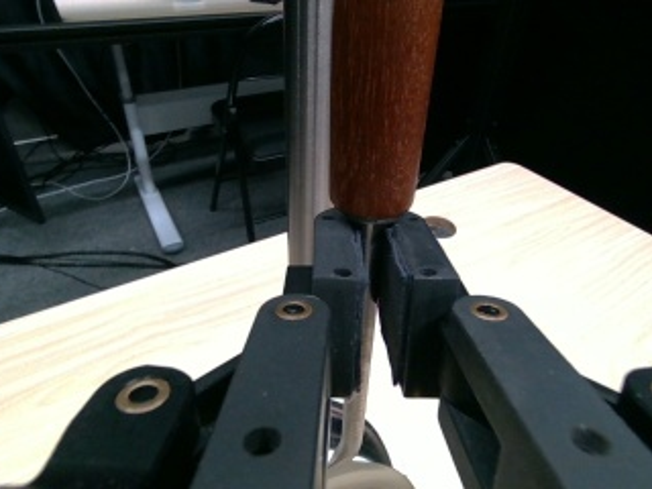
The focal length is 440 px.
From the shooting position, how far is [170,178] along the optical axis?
1950 millimetres

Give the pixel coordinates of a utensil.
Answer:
(365, 337)

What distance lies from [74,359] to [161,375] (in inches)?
16.03

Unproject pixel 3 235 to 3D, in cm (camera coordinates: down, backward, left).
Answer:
(-3.3, -158.4, 114.5)

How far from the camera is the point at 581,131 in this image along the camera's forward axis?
1279mm

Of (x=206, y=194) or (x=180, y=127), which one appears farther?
(x=206, y=194)

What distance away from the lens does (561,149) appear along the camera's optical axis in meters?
1.36

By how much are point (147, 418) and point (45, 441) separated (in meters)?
0.37

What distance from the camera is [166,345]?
422 mm

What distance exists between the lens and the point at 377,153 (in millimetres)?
92

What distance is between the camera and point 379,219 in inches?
3.91

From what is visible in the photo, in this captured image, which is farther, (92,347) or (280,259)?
(280,259)

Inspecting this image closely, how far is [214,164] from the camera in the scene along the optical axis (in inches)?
81.31

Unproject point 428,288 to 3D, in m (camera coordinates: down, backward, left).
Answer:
(0.008, -0.080, -0.019)

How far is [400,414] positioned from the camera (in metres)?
0.37

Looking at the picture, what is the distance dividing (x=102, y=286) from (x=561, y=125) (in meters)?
1.51

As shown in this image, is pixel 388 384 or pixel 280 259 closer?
pixel 388 384

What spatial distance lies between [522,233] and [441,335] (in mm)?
558
